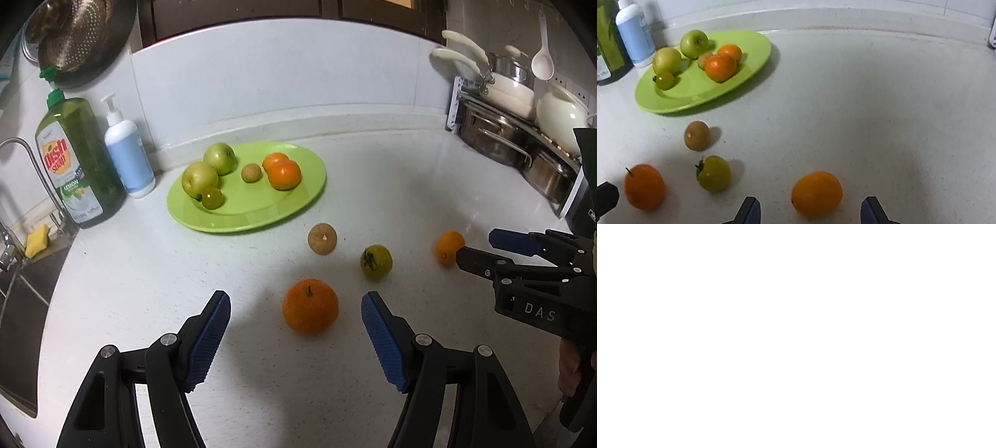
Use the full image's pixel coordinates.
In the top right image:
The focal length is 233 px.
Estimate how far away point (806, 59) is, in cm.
32.0
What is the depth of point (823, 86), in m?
0.274
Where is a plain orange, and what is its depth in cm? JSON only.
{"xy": [816, 194], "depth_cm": 15.0}
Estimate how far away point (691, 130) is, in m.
0.201
